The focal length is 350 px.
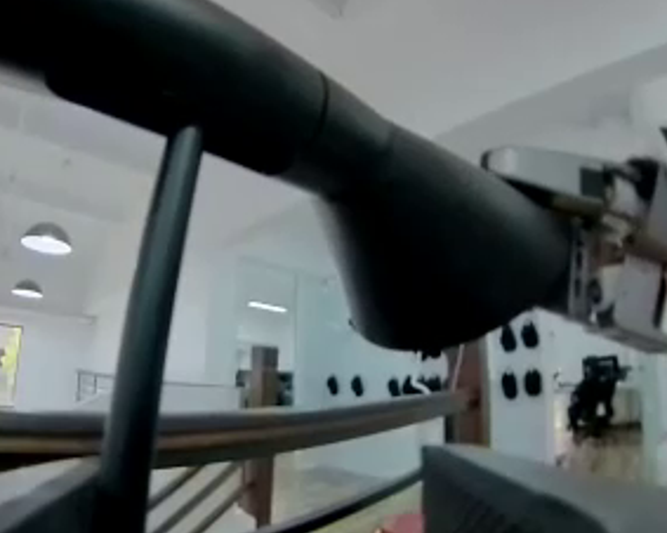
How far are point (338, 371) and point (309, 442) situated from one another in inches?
166.90

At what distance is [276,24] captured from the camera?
2.979m

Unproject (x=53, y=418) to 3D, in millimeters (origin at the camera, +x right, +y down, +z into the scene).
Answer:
(-334, 188, 325)

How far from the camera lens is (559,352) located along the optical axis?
135.31 inches

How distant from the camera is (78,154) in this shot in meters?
3.952

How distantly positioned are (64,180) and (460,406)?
5.631 metres

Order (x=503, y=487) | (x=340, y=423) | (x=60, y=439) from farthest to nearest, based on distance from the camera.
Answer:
1. (x=340, y=423)
2. (x=60, y=439)
3. (x=503, y=487)

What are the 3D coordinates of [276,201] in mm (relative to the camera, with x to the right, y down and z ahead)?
(-497, -590, 3161)

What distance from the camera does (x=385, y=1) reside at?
2698 mm

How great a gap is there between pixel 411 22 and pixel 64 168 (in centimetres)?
470.0

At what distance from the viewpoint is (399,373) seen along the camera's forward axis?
13.859 feet

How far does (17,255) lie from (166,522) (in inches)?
256.77

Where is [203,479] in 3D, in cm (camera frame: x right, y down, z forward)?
(-80.8, 142.5, 201.2)

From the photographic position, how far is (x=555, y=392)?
325.3cm

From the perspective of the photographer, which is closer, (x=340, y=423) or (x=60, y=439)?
(x=60, y=439)

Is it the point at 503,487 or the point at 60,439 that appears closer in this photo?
the point at 503,487

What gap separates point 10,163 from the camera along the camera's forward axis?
143.54 inches

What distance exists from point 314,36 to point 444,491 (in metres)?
3.808

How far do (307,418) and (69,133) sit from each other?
494.7cm

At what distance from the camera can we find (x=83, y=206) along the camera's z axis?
479.5cm

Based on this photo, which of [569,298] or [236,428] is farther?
[236,428]

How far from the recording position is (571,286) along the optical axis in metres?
0.259

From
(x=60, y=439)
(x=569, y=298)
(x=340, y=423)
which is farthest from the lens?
(x=340, y=423)
